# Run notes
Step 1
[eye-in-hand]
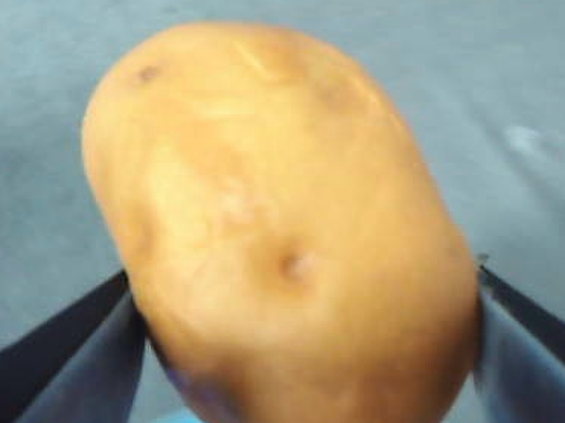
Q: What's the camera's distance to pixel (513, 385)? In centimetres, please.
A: 10.8 centimeters.
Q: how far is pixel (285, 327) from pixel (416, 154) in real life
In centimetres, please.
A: 3.9 centimeters.
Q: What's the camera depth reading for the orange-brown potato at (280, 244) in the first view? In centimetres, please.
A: 9.6 centimeters.
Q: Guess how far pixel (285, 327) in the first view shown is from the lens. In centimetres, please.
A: 9.5 centimeters.
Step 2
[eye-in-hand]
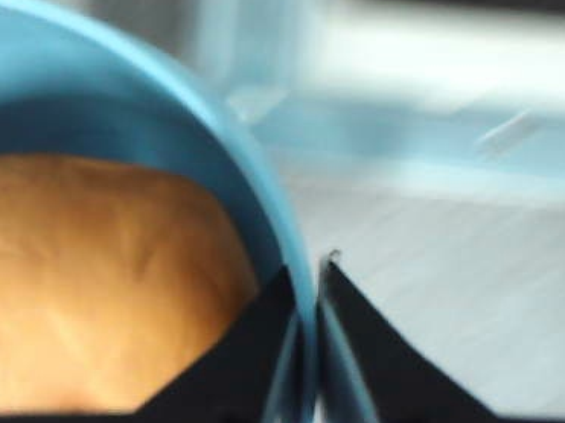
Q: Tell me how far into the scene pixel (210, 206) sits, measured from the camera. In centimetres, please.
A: 13.7 centimeters.
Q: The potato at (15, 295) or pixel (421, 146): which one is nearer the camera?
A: The potato at (15, 295).
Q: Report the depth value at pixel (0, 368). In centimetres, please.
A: 12.0 centimeters.
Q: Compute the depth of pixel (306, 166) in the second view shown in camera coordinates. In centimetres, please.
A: 22.2 centimeters.
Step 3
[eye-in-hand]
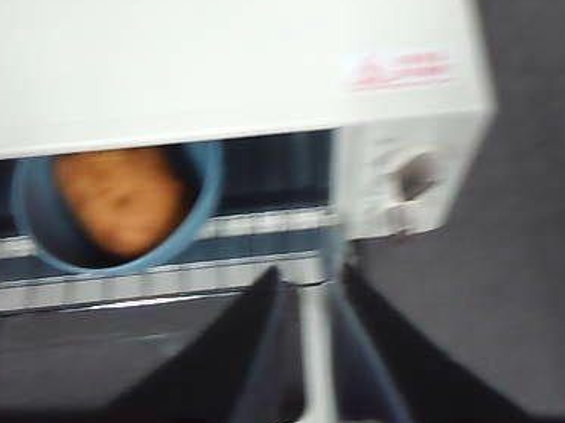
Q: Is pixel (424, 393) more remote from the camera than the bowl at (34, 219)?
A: No.
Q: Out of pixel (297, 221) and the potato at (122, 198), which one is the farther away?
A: Pixel (297, 221).
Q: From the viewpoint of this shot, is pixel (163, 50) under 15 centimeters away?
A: No.
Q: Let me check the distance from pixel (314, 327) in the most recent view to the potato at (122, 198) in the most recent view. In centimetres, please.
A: 15.3 centimeters.
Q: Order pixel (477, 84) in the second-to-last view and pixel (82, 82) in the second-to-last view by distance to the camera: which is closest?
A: Pixel (82, 82) in the second-to-last view.
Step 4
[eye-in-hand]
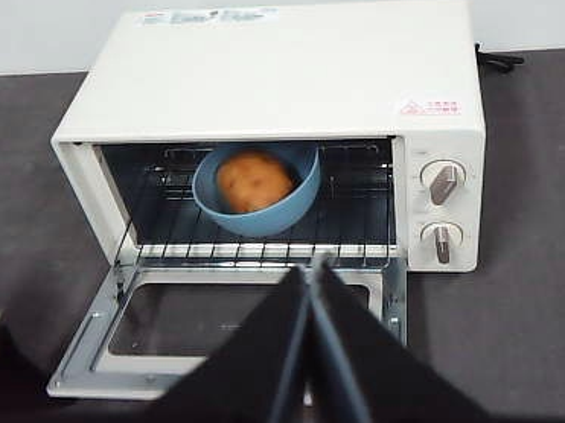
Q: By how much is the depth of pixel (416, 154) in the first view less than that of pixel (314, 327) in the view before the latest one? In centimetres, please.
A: 33.9 centimeters.
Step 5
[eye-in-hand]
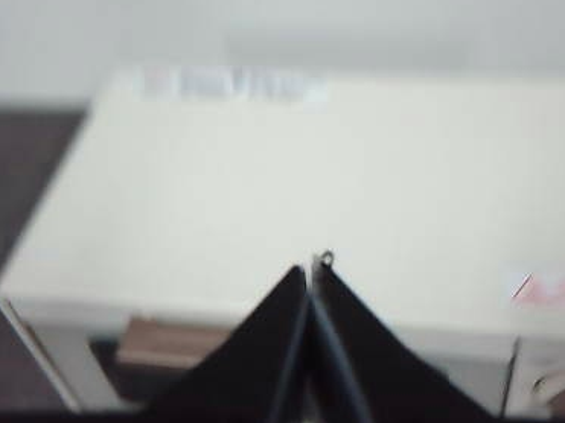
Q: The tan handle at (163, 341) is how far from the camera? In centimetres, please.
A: 38.6 centimeters.
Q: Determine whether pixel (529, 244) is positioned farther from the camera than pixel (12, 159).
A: No.
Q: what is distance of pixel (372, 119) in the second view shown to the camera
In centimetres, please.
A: 21.5 centimeters.
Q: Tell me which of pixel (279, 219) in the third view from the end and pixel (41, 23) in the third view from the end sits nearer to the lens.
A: Pixel (41, 23) in the third view from the end.
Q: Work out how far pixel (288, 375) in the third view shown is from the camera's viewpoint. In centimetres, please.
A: 45.5 centimeters.
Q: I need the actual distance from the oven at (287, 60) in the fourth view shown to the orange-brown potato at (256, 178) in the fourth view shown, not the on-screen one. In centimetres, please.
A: 11.2 centimeters.
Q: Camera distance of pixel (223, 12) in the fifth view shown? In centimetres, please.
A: 70.4 centimeters.
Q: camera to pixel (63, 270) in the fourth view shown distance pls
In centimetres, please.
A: 74.5 centimeters.
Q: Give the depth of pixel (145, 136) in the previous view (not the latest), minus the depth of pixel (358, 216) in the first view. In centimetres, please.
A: 46.6 centimeters.
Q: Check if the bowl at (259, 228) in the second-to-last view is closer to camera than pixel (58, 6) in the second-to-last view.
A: Yes.
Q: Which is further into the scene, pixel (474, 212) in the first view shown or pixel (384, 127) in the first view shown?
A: Pixel (474, 212) in the first view shown.
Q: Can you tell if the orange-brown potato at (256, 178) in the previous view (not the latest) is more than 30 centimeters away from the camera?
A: Yes.
